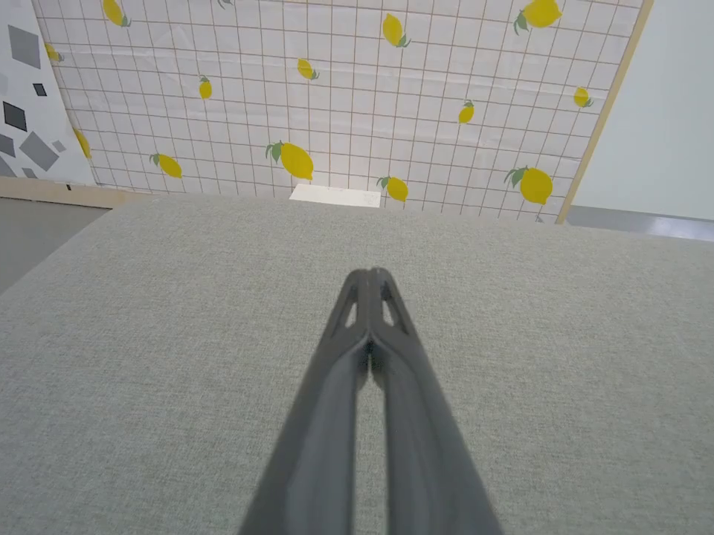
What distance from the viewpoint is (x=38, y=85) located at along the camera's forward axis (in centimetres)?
84.8

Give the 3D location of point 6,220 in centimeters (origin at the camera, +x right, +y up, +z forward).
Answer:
(-103.1, 13.8, 102.6)

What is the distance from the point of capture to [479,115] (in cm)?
80.9

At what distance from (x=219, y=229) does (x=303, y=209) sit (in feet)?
0.310

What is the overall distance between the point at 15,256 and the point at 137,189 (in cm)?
34.6

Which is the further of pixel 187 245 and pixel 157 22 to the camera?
pixel 157 22

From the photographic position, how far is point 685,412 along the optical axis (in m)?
0.221

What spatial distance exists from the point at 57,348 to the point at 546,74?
91.0 centimetres

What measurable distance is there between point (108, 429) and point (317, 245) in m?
0.214

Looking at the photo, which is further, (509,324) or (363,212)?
(363,212)

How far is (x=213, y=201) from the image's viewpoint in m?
0.426

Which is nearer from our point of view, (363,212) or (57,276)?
(57,276)

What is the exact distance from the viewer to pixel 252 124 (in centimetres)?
87.0

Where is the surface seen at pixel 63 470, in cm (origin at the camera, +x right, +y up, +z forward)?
(-14.9, -10.4, 18.1)

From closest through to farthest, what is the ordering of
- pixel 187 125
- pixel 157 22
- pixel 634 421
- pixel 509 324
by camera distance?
pixel 634 421
pixel 509 324
pixel 157 22
pixel 187 125

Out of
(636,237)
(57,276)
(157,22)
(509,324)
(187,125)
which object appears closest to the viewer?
(509,324)

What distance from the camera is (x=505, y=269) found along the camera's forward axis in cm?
33.6

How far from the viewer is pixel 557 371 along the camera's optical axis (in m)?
0.243

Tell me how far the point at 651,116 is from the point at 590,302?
0.952 meters

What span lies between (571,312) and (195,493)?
0.283 metres

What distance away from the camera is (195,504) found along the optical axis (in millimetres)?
175

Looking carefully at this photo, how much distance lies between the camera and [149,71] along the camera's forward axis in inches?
31.95

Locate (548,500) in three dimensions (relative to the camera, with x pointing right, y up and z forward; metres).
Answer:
(0.095, -0.116, 0.182)
